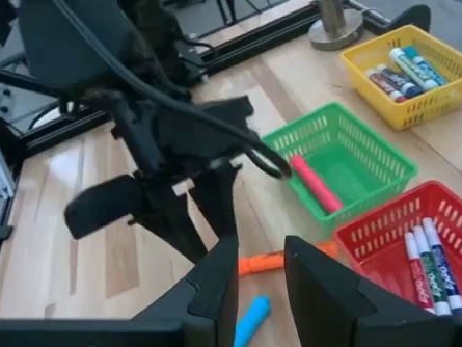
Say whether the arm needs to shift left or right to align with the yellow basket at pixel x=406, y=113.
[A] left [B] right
B

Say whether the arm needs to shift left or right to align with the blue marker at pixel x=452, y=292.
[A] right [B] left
A

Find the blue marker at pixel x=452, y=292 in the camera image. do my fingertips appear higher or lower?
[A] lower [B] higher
B

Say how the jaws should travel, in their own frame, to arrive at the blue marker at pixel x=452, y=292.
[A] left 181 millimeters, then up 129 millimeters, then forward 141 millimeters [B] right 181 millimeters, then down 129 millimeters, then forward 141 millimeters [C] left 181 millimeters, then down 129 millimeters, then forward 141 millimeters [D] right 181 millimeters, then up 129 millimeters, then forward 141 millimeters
B

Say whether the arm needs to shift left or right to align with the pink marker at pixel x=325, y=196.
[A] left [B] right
B

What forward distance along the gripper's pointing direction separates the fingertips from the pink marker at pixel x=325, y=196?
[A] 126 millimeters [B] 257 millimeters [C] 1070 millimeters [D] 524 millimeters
B

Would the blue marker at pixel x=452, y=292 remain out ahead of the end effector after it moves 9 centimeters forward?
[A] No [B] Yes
B

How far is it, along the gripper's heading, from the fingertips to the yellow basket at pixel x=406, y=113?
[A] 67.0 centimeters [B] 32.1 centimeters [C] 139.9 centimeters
B

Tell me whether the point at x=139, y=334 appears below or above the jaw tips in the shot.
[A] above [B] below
B

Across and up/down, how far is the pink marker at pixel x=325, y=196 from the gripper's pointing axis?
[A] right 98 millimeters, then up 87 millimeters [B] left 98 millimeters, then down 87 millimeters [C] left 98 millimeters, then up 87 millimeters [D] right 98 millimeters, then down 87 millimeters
D

